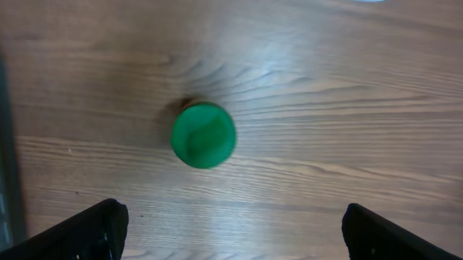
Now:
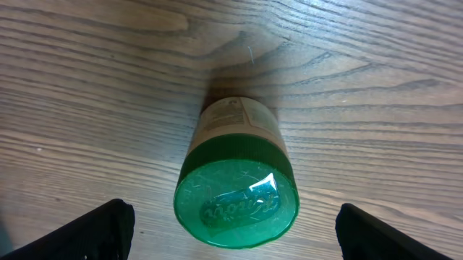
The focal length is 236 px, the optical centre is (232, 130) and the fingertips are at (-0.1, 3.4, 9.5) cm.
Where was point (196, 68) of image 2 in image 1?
[175, 83]
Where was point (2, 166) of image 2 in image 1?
[37, 168]
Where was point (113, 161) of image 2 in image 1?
[121, 153]
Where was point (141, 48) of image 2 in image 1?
[141, 74]
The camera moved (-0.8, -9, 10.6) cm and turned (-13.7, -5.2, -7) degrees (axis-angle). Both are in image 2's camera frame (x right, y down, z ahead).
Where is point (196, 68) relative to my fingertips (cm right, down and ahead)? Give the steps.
Same point in image 1: (175, 83)
Lens distortion: small
Without the rotation = (175, 83) rotated by (13.7, 5.2, 7) degrees = (204, 16)
Parallax in y = 16 - 68 = -52 px
Pixels from centre = 16 - 130 = -114 px
Depth = (focal length * move down - pixels from centre * move ahead) / parallax = (236 * (-9) - (-114) * 10.6) / (-52) = (-2124 - (-1208.4)) / (-52) = -915.6 / (-52) = 17.6 cm
Right of the camera = (x - centre x) * depth / focal length = (196 - 232) * 17.6 / 236 = -2.7 cm
Down from the camera = (y - centre y) * depth / focal length = (68 - 130) * 17.6 / 236 = -4.6 cm
Offset = (right, down, depth) - fingertips = (-2.7, -4.6, 17.6) - (-0.1, 3.4, 9.5) = (-2.6, -8.0, 8.1) cm
Is that point where the fingertips would close? no
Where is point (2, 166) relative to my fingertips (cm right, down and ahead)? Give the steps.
Same point in image 1: (37, 168)
Lens distortion: small
Without the rotation = (37, 168) rotated by (13.7, 5.2, 7) degrees = (71, 89)
Parallax in y = 89 - 166 = -77 px
Pixels from centre = 89 - 130 = -41 px
Depth = (focal length * move down - pixels from centre * move ahead) / parallax = (236 * (-9) - (-41) * 10.6) / (-77) = (-2124 - (-434.6)) / (-77) = -1689.4 / (-77) = 21.9 cm
Right of the camera ≈ -21.7 cm
Down from the camera ≈ 3.4 cm
Offset = (right, down, depth) - fingertips = (-21.7, 3.4, 21.9) - (-0.1, 3.4, 9.5) = (-21.6, 0.0, 12.4) cm
Is that point where the fingertips would close? no
